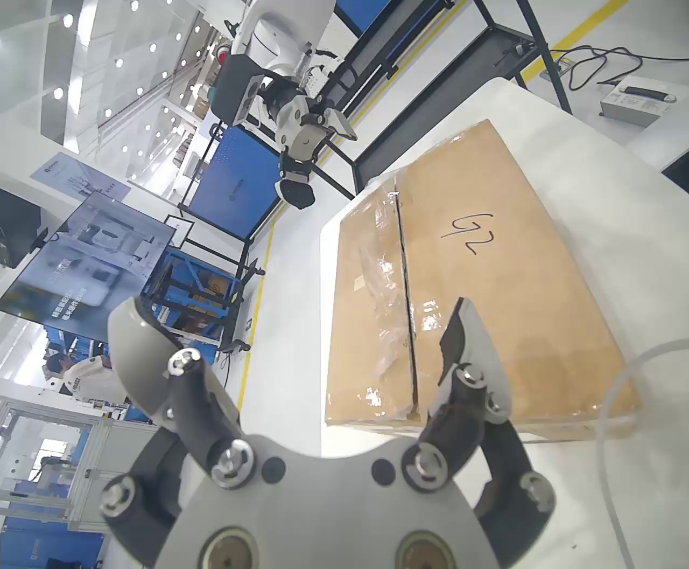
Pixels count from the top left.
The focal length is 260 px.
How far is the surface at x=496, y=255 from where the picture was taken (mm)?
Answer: around 204 millimeters
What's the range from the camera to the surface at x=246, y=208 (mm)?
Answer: around 3500 millimeters
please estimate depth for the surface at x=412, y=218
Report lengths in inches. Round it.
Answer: around 11 inches
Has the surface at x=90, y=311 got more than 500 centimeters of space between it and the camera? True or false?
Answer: false
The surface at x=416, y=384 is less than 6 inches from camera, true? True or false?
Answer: false
